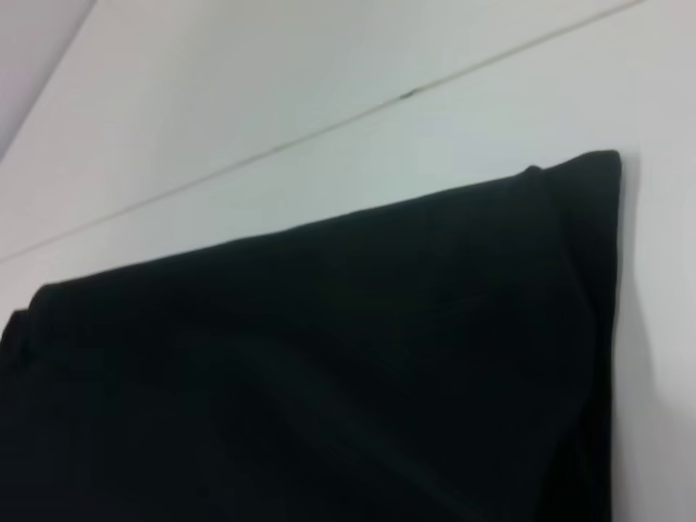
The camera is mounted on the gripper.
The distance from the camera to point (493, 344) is 27.6 centimetres.
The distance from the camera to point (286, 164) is 46.0 centimetres.
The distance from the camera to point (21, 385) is 50.1 centimetres.
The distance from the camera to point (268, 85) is 54.7 centimetres.
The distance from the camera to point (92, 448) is 40.8 centimetres.
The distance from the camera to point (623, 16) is 33.7 centimetres.
